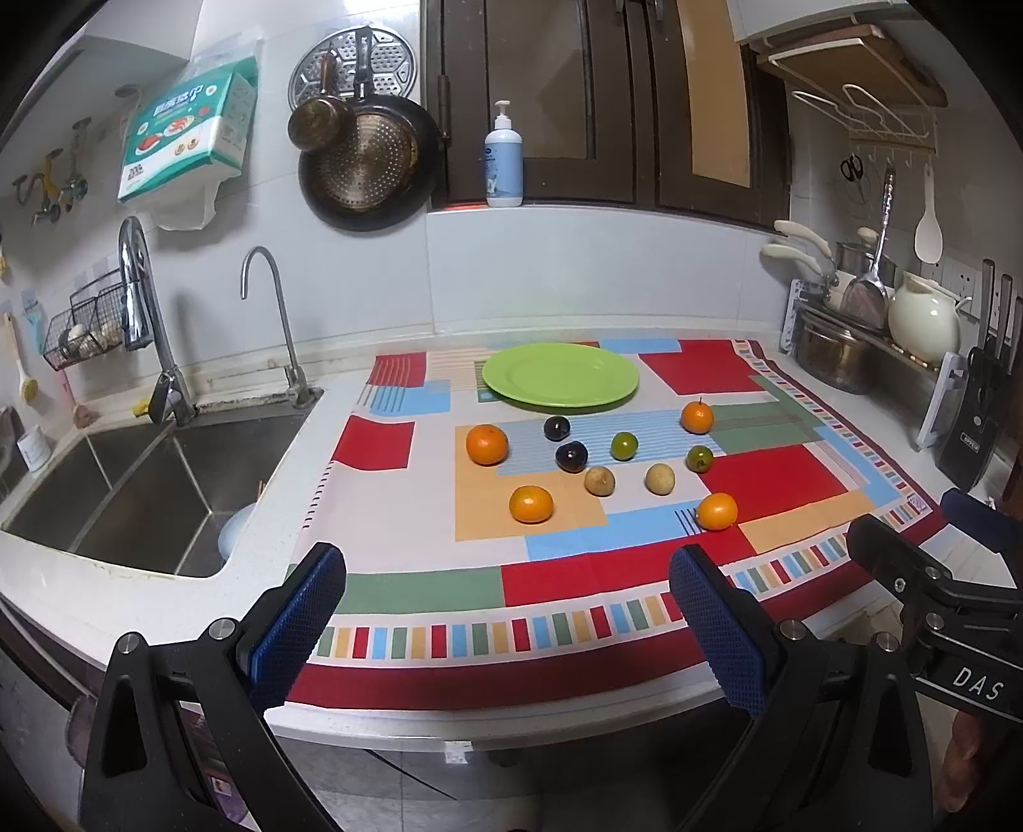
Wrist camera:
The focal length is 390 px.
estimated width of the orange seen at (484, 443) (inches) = 1.6
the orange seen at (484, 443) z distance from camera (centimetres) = 37.6
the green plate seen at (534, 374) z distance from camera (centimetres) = 56.8
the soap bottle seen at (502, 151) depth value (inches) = 19.3
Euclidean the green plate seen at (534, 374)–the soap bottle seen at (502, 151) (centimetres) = 35.8
